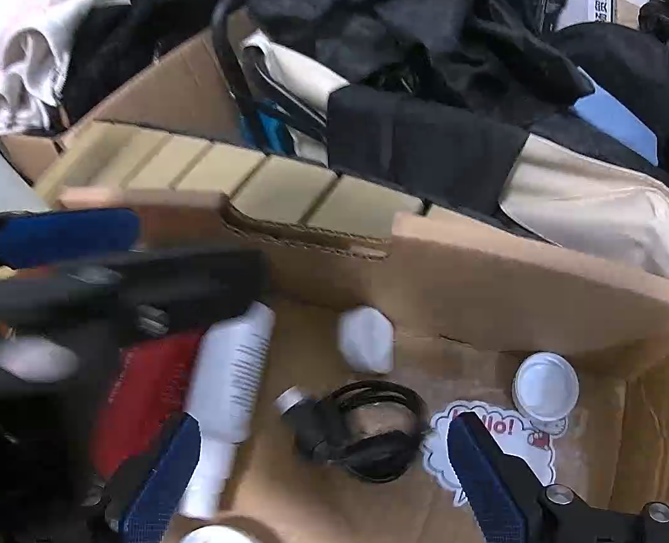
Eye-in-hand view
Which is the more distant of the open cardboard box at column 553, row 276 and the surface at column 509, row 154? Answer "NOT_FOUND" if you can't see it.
the surface at column 509, row 154

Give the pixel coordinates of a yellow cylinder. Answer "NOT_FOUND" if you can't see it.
NOT_FOUND

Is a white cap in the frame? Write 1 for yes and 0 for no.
1

